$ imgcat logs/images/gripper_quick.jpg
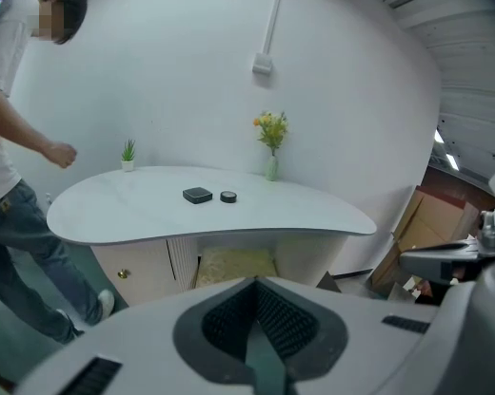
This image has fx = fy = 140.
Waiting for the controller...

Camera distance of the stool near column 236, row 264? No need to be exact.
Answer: From the lens, the stool near column 236, row 264 is about 65 centimeters away.
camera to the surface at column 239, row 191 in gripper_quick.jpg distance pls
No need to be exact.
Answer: The surface at column 239, row 191 in gripper_quick.jpg sits 56 centimeters from the camera.
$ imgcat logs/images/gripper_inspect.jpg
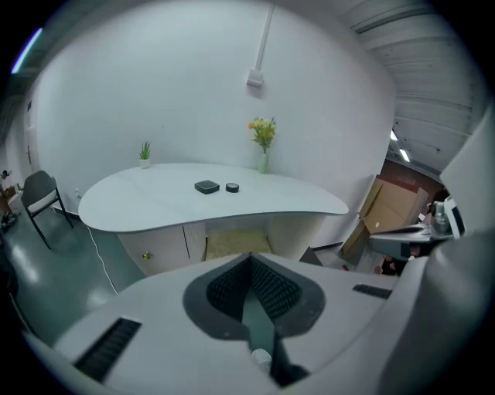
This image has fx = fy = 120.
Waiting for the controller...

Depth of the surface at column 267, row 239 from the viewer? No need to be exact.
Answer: The camera is separated from the surface at column 267, row 239 by 76 centimeters.
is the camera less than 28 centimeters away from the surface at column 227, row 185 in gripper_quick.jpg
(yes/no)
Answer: no
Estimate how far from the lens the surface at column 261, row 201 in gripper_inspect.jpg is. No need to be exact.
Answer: The camera sees the surface at column 261, row 201 in gripper_inspect.jpg at a depth of 42 centimeters.
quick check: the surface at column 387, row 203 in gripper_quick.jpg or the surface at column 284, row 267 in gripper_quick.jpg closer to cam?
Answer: Of the surface at column 387, row 203 in gripper_quick.jpg and the surface at column 284, row 267 in gripper_quick.jpg, nearest the camera position is the surface at column 284, row 267 in gripper_quick.jpg.
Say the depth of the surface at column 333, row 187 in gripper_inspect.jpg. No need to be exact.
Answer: The range from the camera to the surface at column 333, row 187 in gripper_inspect.jpg is 125 centimeters.
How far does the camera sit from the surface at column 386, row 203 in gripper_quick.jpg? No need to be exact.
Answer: Looking through the camera, the surface at column 386, row 203 in gripper_quick.jpg is about 115 centimeters away.
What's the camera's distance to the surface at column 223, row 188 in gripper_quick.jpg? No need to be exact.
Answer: Seen from the camera, the surface at column 223, row 188 in gripper_quick.jpg lies at a depth of 56 centimeters.
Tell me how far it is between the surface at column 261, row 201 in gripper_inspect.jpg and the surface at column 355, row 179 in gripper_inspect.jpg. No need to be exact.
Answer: Taking depth into account, the surface at column 261, row 201 in gripper_inspect.jpg and the surface at column 355, row 179 in gripper_inspect.jpg are 159 centimeters apart.
